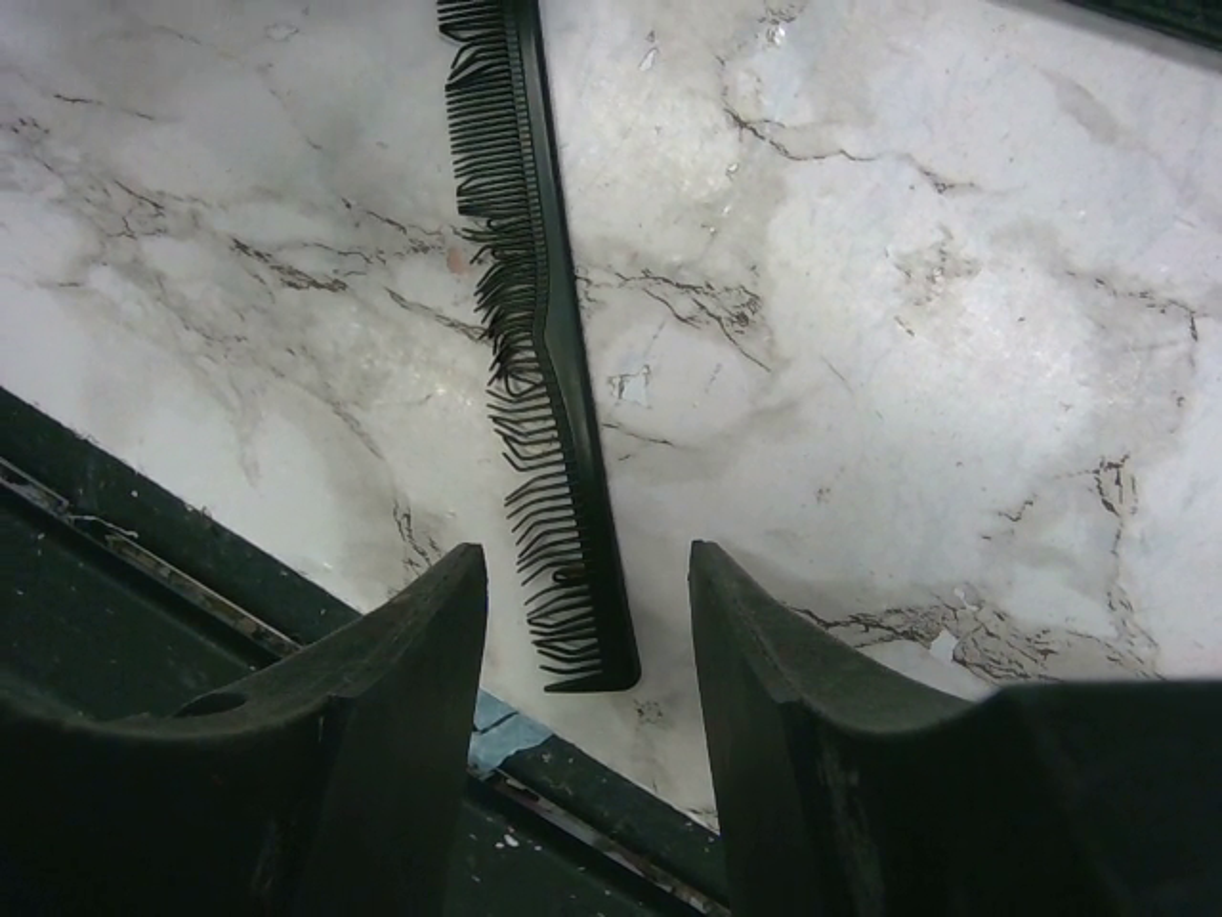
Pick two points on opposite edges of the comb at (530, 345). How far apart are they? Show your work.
Real size ≈ 2.2 cm
Edge pixels: (492, 351), (583, 337)
Size in pixels = √((583 − 492)² + (351 − 337)²) = 92 px
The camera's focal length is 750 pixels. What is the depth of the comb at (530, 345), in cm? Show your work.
Distance from the camera = focal length × real size / size in pixels = 750 × 2.2 / 92 = 17.9 cm
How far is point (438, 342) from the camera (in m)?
0.18
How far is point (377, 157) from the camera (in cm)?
17.0
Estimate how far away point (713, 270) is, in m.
0.17
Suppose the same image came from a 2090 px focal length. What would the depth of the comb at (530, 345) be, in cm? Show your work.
Distance from the camera = focal length × real size / size in pixels = 2090 × 2.2 / 92 = 50.0 cm
